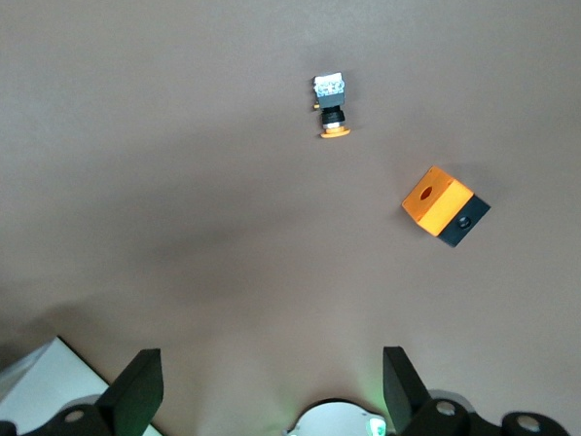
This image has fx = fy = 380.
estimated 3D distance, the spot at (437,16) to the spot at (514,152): 21.4 centimetres
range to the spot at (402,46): 46.4 centimetres
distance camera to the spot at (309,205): 54.1 centimetres
